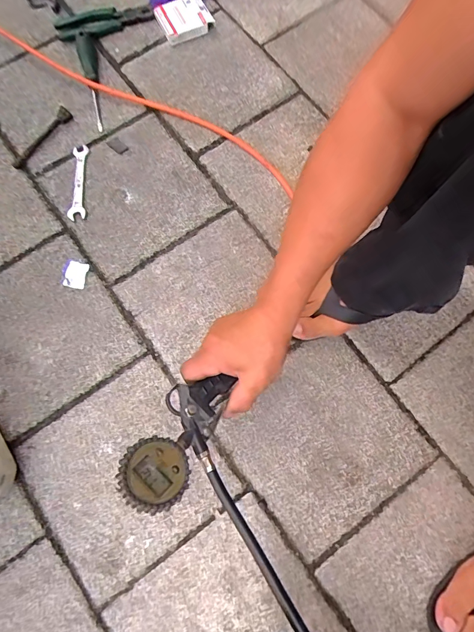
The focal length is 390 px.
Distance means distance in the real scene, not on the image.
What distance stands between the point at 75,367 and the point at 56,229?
0.760 ft

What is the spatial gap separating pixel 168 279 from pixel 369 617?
545mm

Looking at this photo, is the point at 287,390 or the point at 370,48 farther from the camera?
the point at 370,48

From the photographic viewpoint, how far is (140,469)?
385 millimetres

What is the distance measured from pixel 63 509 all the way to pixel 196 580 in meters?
0.202

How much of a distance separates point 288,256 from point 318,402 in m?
0.277

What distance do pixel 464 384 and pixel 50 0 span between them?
99.0 centimetres

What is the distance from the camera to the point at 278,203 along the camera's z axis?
26.41 inches

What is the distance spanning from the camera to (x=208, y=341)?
44.9 centimetres

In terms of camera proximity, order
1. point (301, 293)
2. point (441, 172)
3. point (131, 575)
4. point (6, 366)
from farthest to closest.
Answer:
point (6, 366) > point (131, 575) > point (301, 293) > point (441, 172)

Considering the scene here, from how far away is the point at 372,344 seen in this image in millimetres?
605

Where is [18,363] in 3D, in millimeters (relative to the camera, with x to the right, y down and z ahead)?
(-325, 71, 581)

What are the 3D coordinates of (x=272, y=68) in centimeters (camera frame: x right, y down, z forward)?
(6.8, -47.1, 74.3)

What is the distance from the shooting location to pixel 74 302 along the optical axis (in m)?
0.609

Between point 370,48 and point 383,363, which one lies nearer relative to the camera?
point 383,363

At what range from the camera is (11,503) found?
1.741ft

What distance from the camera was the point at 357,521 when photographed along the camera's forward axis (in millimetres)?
540

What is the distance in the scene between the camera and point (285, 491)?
0.548 meters

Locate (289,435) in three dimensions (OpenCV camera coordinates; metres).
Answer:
(0.076, 0.173, 0.569)

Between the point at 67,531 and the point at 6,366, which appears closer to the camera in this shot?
the point at 67,531

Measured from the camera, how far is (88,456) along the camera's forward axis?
0.553m

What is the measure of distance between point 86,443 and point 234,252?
1.197ft

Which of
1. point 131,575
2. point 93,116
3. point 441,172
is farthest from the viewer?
point 93,116
